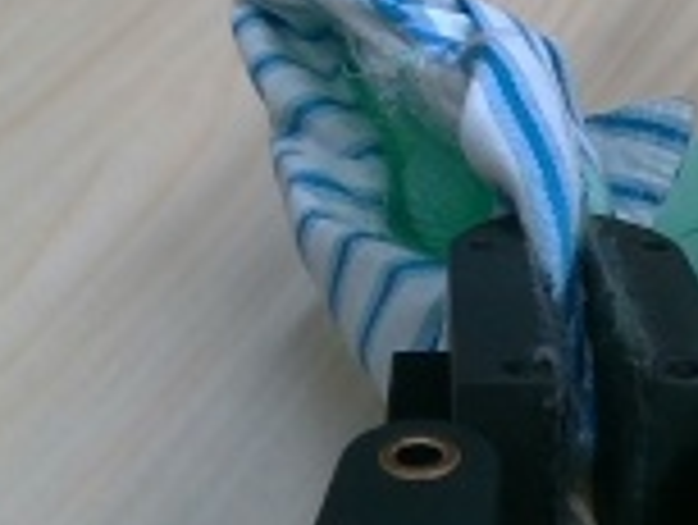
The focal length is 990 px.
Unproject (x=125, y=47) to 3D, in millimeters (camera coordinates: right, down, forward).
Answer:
(-63, -62, 294)

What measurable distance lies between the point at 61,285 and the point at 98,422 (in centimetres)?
3.9

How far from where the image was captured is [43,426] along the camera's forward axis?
8.79 inches

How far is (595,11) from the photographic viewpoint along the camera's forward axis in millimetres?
302

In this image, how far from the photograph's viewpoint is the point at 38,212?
25.9 cm

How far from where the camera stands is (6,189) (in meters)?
0.264

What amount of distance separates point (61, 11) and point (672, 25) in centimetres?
18.6

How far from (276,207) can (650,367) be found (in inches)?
7.47

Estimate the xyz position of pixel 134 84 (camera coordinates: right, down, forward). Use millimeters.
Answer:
(-59, -50, 285)

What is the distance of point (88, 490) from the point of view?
21.4 centimetres

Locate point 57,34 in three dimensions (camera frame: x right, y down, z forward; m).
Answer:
(-0.084, -0.067, 0.297)

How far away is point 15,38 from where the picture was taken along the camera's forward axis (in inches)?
11.68

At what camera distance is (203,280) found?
0.245 m

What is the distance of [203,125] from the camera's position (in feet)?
0.903

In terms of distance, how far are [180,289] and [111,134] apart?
0.056m

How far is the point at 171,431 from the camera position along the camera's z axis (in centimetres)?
22.1

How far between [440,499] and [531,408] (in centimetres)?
1.2
